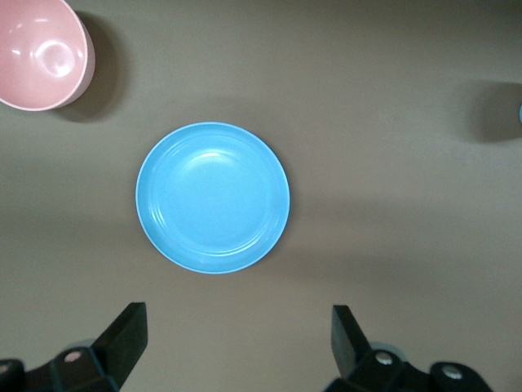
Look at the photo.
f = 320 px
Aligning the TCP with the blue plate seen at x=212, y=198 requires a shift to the left.
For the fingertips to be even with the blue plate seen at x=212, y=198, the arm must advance 26.8 cm.
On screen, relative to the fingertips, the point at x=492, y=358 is lower.
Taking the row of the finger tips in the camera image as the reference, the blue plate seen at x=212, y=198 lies above it.
